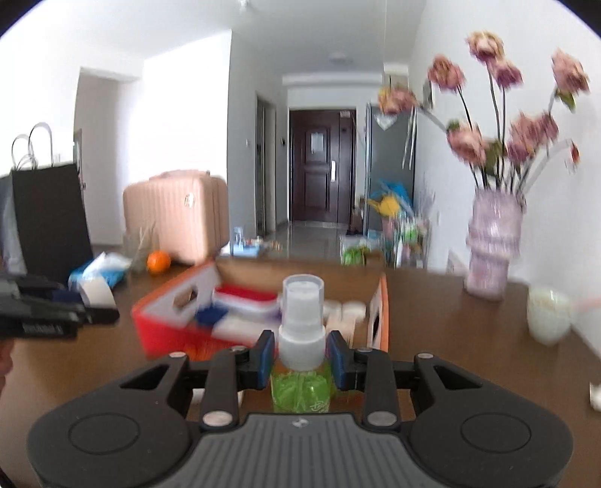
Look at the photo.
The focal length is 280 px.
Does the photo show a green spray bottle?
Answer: yes
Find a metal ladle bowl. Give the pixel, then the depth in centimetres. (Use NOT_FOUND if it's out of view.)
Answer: NOT_FOUND
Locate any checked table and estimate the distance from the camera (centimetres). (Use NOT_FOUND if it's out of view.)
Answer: NOT_FOUND
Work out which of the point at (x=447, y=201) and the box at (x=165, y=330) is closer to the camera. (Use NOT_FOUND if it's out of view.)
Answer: the box at (x=165, y=330)
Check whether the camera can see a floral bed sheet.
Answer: no
